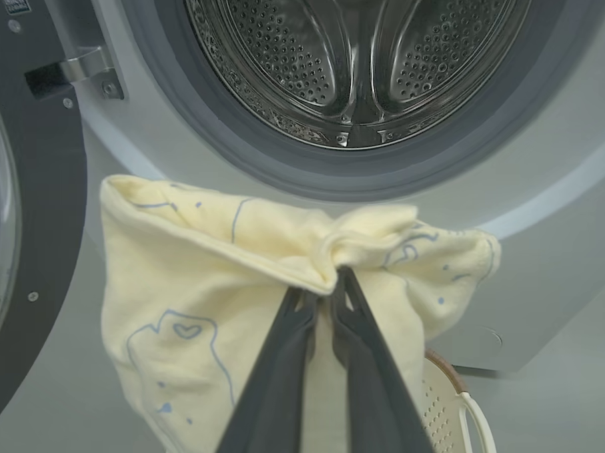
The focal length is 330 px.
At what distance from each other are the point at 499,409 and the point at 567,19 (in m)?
0.478

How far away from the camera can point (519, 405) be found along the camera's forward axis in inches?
17.33

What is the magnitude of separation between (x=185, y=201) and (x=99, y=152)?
242 mm

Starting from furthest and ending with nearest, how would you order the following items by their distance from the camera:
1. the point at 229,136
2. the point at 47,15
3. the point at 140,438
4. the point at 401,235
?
the point at 140,438
the point at 229,136
the point at 47,15
the point at 401,235

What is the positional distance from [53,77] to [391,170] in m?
0.272

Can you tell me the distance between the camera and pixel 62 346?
0.526 meters

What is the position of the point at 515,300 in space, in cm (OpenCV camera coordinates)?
(24.0, 8.4, 34.9)

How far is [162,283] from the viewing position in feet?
0.398

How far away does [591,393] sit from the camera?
445 millimetres

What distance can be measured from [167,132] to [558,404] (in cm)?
61.6

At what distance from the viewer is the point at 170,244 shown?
117mm

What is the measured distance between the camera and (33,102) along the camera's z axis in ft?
0.732

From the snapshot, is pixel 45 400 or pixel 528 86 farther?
pixel 45 400

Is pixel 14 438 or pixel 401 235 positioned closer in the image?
pixel 401 235

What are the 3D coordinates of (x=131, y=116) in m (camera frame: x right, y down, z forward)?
(-0.153, -0.099, 0.300)

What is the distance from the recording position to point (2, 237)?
159 mm

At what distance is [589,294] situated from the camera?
323 millimetres

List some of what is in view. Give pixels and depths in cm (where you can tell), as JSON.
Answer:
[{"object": "door", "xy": [45, 192], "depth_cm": 24.5}, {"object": "garment", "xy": [184, 292]}, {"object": "open drum", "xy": [358, 58]}]
